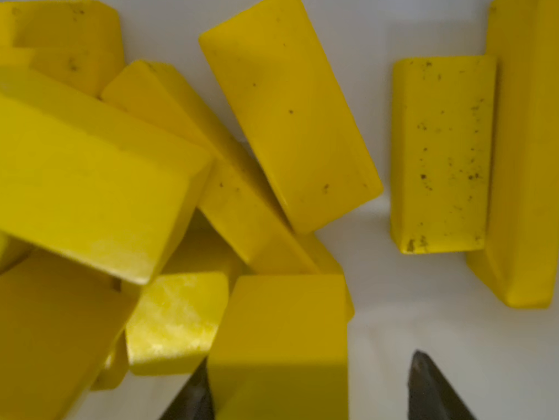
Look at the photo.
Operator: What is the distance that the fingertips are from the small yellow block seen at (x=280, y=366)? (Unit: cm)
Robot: 2.4
